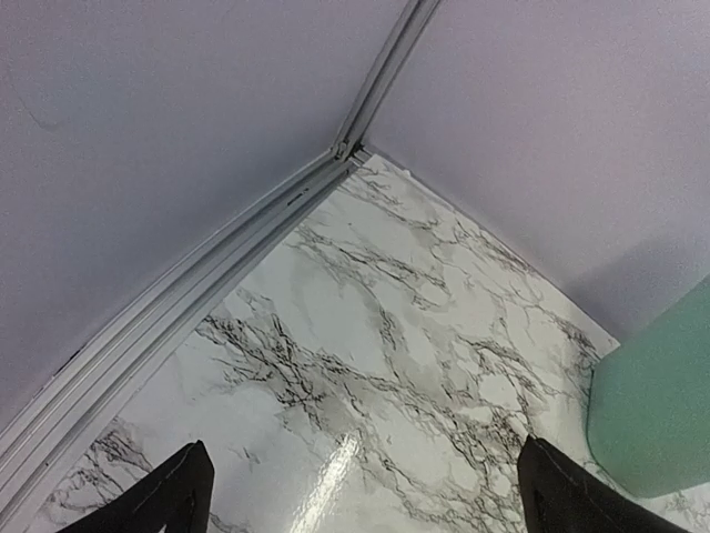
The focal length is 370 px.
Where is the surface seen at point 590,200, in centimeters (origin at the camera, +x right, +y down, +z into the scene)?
(32.3, -10.4, 45.6)

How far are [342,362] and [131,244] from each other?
0.611 ft

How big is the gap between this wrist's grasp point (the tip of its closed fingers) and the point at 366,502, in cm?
18.2

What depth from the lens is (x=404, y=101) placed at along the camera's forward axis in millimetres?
498

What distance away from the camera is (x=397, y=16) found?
0.393 m

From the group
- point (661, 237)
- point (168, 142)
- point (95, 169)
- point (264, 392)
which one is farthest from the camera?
point (661, 237)

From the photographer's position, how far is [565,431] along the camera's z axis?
35.7cm

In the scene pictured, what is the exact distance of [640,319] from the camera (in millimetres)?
509

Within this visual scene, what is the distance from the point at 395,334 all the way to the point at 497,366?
0.124 m

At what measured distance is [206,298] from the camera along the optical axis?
11.14 inches

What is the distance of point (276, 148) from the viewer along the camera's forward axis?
0.362 m

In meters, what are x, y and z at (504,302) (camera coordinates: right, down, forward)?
(0.177, 0.035, 0.444)

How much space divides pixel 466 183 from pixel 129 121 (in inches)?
18.36

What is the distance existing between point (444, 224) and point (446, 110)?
6.41 inches

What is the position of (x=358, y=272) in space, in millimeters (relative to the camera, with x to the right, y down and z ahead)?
(-3, -1, 368)

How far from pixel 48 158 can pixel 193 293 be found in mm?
174

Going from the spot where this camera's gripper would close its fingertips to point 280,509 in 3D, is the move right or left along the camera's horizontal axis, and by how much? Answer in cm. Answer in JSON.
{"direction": "left", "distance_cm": 5.5}

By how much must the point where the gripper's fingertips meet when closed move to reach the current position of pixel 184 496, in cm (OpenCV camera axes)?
(-4.6, 0.4, -1.6)

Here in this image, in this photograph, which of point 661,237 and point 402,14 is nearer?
point 402,14

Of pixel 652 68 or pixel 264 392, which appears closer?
pixel 264 392

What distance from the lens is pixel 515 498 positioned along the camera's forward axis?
0.283 metres

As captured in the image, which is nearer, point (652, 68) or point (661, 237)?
point (652, 68)

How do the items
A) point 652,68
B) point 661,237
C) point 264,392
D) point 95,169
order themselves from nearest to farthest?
point 95,169 < point 264,392 < point 652,68 < point 661,237

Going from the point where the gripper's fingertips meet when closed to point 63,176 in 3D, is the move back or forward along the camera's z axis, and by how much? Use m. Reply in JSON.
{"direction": "forward", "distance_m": 0.043}

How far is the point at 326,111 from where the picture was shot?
427 millimetres

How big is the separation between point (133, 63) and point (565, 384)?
507 mm

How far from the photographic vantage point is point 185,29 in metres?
0.148
